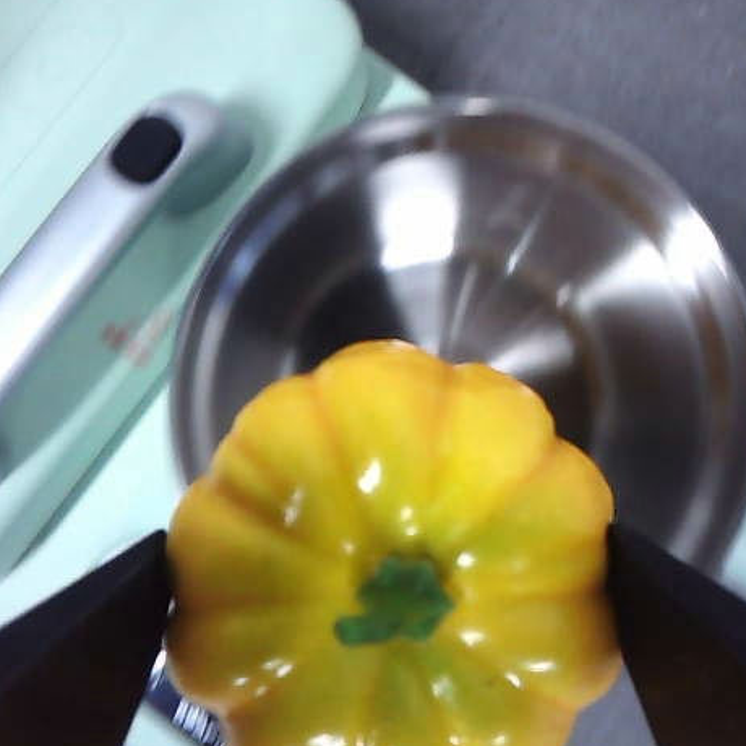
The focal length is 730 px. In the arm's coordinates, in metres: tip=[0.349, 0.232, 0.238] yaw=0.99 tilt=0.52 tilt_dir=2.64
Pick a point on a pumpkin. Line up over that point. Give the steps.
Pumpkin: at (391, 613)
Where the gripper would land: (393, 552)
Error right in the image ~ 0.000 m
Error up in the image ~ -0.006 m
Image right, in the arm's axes = (cos(yaw), sin(yaw)) = (cos(0.99), sin(0.99)) = (0.549, 0.836)
Image up, in the arm's axes = (-sin(yaw), cos(yaw)) = (-0.836, 0.549)
Move = error right * image right + error up * image up = 0.000 * (0.549, 0.836) + (-0.006) * (-0.836, 0.549) = (0.005, -0.003) m
Goal = tip + move = (0.349, 0.232) + (0.005, -0.003) = (0.354, 0.229) m
Distance to move = sqrt(0.005**2 + (-0.003)**2) = 0.006 m
Lined up already (within 0.02 m)? 0.006 < 0.02, so yes
